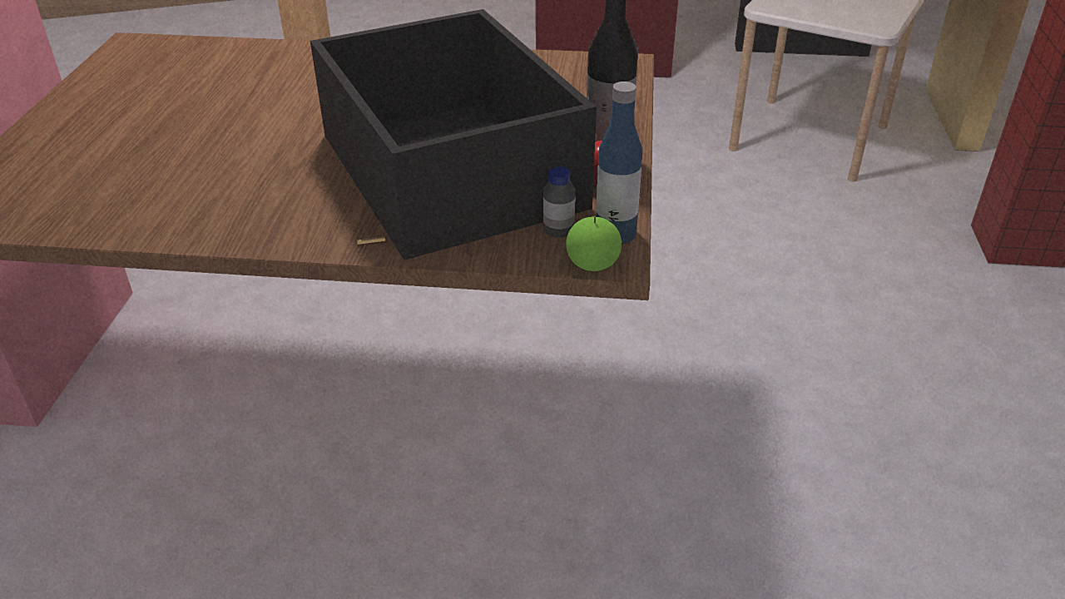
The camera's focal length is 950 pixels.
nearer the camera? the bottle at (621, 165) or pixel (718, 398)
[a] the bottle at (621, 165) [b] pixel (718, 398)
a

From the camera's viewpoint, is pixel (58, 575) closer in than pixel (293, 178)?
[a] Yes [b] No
b

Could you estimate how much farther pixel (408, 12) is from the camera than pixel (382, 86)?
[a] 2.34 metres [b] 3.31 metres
a

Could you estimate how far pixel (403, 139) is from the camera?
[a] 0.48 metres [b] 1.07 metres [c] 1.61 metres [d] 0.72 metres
c

